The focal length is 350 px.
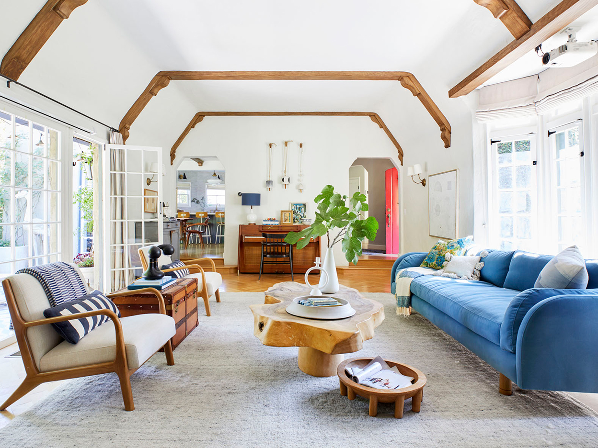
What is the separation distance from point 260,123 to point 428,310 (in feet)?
16.3

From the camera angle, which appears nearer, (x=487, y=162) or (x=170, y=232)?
(x=487, y=162)

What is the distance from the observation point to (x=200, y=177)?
12216mm

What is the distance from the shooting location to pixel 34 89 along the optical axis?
311cm

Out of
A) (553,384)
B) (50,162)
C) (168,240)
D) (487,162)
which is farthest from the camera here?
(168,240)

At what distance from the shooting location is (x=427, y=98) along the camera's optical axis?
5.09 meters

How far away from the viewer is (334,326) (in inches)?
79.5

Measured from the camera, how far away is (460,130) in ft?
15.7

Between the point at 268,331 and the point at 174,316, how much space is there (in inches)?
39.5

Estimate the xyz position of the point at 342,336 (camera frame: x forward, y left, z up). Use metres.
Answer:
(1.92, -0.23, -0.61)

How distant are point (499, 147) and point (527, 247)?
1.25 m

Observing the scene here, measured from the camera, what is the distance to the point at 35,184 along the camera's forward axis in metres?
3.24

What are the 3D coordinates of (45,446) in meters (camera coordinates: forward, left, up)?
(1.54, 1.13, -0.99)

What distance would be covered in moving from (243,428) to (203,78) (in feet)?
15.0

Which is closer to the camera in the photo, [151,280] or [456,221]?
[151,280]

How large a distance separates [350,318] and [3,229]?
290cm

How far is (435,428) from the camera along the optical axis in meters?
1.73

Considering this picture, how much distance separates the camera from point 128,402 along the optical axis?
1853 millimetres

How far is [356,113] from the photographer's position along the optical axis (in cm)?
686

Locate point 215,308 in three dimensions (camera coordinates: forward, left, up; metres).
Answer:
(4.00, 0.95, -0.97)

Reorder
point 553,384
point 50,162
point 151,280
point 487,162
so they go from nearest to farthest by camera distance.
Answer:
point 553,384
point 151,280
point 50,162
point 487,162

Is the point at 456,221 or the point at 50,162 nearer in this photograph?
the point at 50,162

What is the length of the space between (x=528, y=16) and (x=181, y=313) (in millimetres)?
3759
